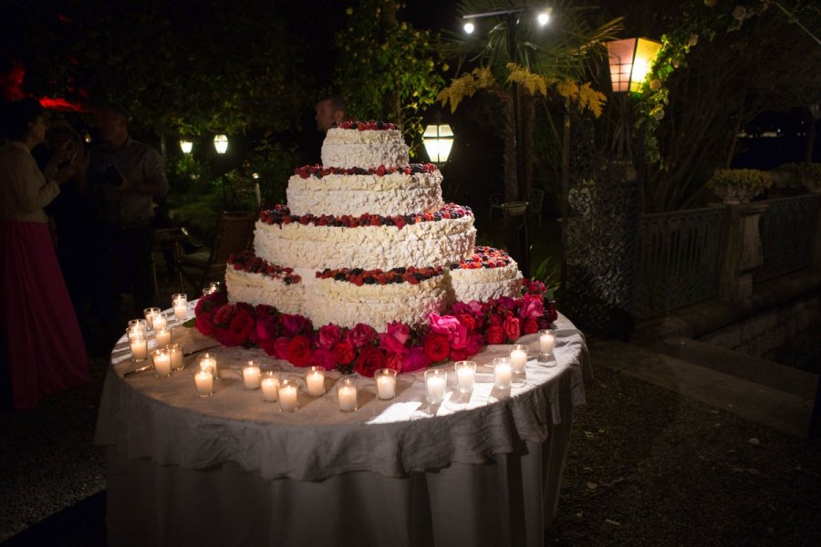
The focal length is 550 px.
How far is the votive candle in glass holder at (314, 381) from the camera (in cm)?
262.1
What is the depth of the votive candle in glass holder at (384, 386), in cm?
257.8
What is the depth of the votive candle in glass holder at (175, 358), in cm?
295.3
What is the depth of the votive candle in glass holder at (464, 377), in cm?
261.9
